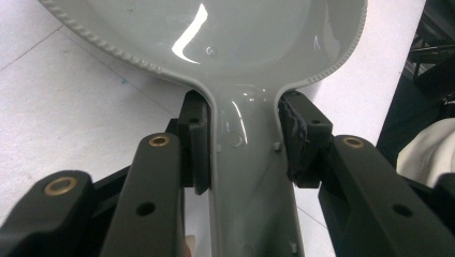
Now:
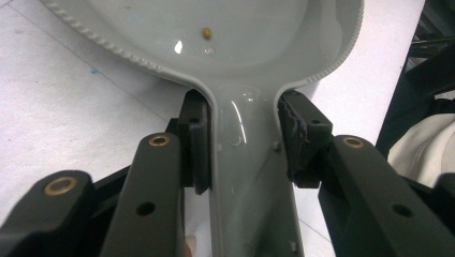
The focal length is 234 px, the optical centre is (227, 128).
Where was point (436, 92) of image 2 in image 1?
[446, 97]
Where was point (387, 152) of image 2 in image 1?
[396, 155]
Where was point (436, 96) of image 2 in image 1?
[446, 101]
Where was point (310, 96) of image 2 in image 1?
[311, 97]
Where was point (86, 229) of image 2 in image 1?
on the gripper
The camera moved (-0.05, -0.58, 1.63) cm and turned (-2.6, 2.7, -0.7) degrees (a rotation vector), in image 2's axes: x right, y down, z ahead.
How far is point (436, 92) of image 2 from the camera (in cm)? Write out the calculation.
Match in image 1: (446, 97)
Lens distortion: small
Corrected for the turn = (446, 97) rotated by (2.6, -2.7, 0.7) degrees = (428, 90)
Parallax in x = 428 - 436 = -8 px, too small to triangulate
Depth ≈ 39.7 cm
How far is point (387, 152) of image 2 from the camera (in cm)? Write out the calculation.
Match in image 1: (396, 155)
Lens distortion: small
Corrected for the turn = (396, 155) rotated by (2.6, -2.7, 0.7) degrees = (379, 146)
Parallax in x = 379 - 387 = -8 px, too small to triangulate
Depth ≈ 32.0 cm
